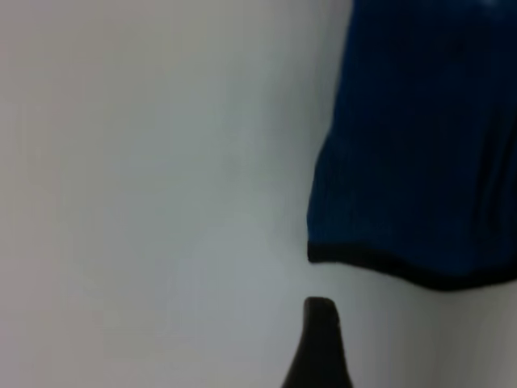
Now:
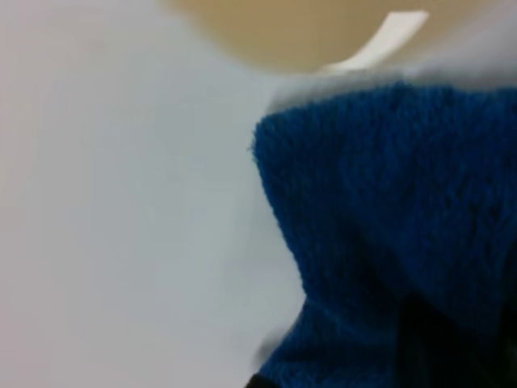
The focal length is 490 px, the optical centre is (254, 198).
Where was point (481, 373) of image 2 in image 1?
on the gripper
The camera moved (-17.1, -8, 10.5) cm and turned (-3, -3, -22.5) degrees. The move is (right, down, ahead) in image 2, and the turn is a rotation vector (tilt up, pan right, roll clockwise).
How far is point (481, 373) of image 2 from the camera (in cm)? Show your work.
Match in image 1: it moves with the camera, so can't triangulate
Depth: about 8.9 cm
